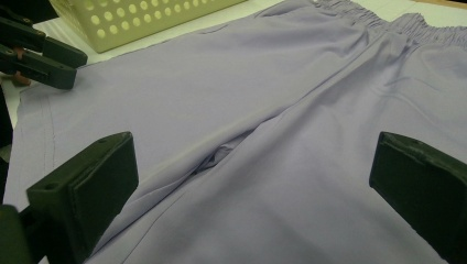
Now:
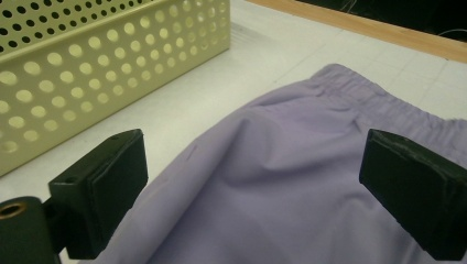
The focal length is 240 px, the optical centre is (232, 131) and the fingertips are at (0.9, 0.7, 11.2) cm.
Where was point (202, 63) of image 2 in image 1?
[231, 6]
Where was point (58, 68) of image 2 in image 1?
out of view
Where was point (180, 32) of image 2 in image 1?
out of view
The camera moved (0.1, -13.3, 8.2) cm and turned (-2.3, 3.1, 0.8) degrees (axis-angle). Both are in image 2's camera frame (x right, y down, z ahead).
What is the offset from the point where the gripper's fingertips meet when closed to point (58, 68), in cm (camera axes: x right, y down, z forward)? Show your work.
Match in image 1: out of view, so can't triangulate
Depth ≈ 17.5 cm
Right of the camera ≈ -12.8 cm
Down from the camera ≈ -4.7 cm
From the fingertips = (right, down, depth) - fingertips = (-12.8, -4.7, 17.5) - (0.9, 0.7, 11.2) = (-13.7, -5.4, 6.3) cm
Would closing now pinch that exact spot? no
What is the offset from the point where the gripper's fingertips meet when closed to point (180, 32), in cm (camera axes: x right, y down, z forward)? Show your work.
Match in image 1: out of view, so can't triangulate
Depth ≈ 23.3 cm
Right of the camera ≈ -5.2 cm
Down from the camera ≈ -9.7 cm
From the fingertips = (right, down, depth) - fingertips = (-5.2, -9.7, 23.3) - (0.9, 0.7, 11.2) = (-6.1, -10.4, 12.1) cm
Would closing now pinch that exact spot? no
